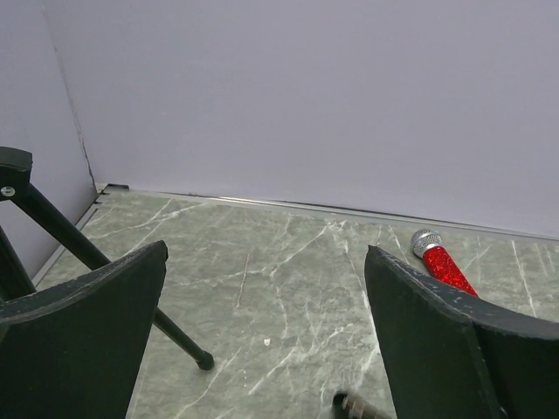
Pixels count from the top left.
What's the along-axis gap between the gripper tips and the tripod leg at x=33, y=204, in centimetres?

about 4.2 centimetres

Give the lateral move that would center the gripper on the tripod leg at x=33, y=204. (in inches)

left: 5.2 inches

